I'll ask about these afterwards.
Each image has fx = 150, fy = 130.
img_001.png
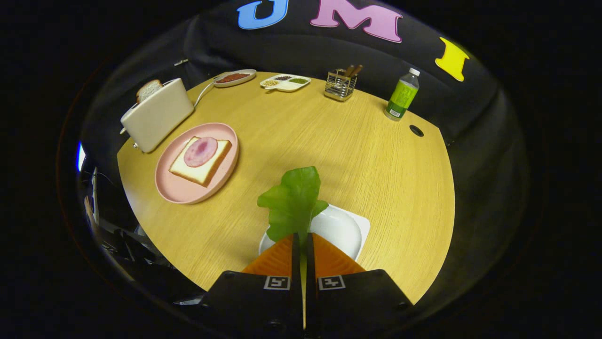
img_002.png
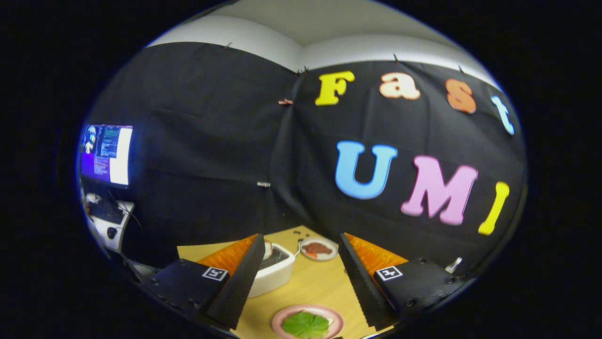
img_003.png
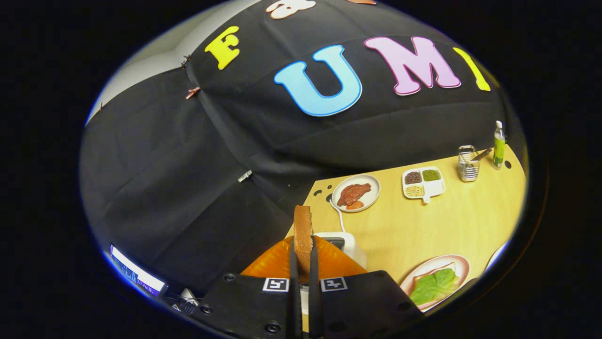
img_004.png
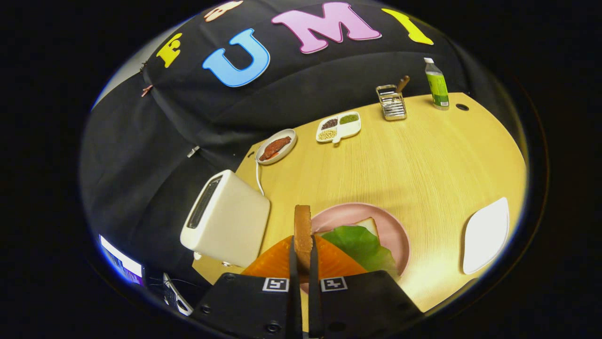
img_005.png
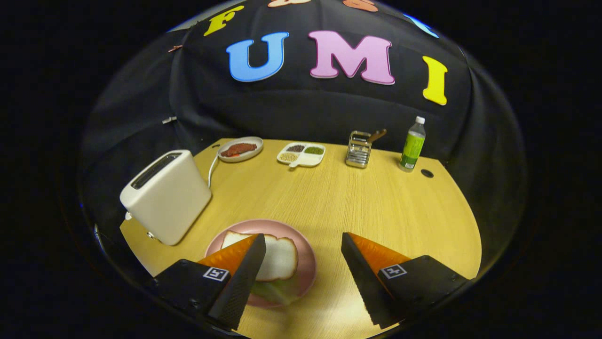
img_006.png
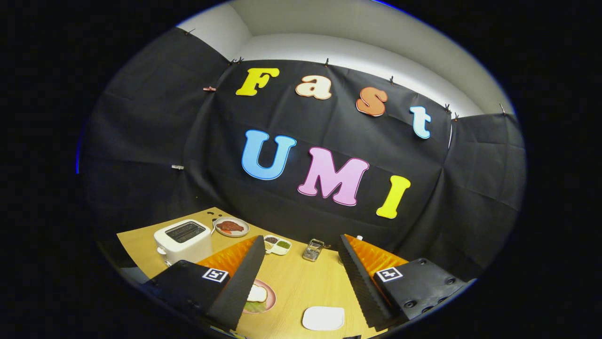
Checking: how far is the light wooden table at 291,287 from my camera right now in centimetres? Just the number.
41.6
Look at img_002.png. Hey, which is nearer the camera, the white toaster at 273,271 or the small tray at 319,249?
white toaster
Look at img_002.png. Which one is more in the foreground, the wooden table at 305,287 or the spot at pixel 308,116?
wooden table at 305,287
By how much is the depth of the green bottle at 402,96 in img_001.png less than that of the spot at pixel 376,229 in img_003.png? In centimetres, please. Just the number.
11.1
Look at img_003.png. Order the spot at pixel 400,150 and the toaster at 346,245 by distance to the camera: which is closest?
toaster at 346,245
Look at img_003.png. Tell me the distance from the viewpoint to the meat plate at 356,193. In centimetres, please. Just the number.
57.7
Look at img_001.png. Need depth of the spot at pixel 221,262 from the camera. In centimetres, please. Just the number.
16.2
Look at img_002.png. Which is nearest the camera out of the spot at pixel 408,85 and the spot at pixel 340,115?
spot at pixel 408,85
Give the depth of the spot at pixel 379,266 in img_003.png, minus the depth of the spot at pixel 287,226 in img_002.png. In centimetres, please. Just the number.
-80.9
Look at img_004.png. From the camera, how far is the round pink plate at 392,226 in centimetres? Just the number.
19.3
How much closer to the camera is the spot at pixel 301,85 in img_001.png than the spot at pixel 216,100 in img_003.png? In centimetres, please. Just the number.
32.6
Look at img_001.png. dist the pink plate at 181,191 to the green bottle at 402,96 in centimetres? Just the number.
56.6
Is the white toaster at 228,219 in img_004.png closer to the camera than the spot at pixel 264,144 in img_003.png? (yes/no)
Yes
